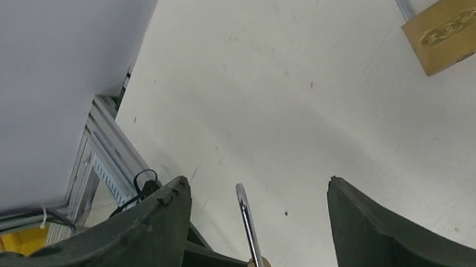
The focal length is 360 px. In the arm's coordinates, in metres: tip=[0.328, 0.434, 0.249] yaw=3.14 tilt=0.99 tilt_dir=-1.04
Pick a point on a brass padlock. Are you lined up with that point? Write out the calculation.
Brass padlock: at (466, 21)
Where the gripper would land if it went straight down: (411, 143)
Gap right in the picture ~ 0.043 m
Gap up in the picture ~ 0.100 m
Picture right, in the arm's axes = (cos(yaw), sin(yaw)) = (cos(3.14), sin(3.14)) = (-1.000, 0.002)
Picture up, in the arm's axes = (-sin(yaw), cos(yaw)) = (-0.002, -1.000)
Move = gap right * picture right + gap up * picture up = 0.043 * (-1.000, 0.002) + 0.100 * (-0.002, -1.000) = (-0.043, -0.100) m
Target = tip + move = (0.328, 0.434) + (-0.043, -0.100) = (0.285, 0.334) m
Distance to move = sqrt((-0.043)**2 + (-0.100)**2) = 0.109 m
Lined up (within 0.02 m)? 0.109 >= 0.02, so no
